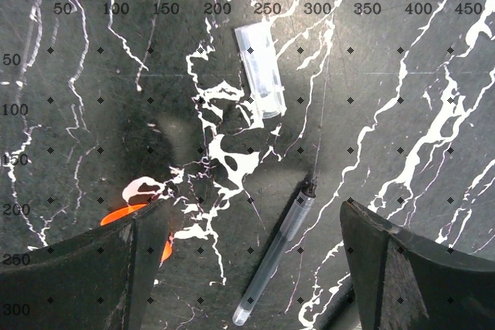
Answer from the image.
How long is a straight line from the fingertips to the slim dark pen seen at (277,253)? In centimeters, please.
5.0
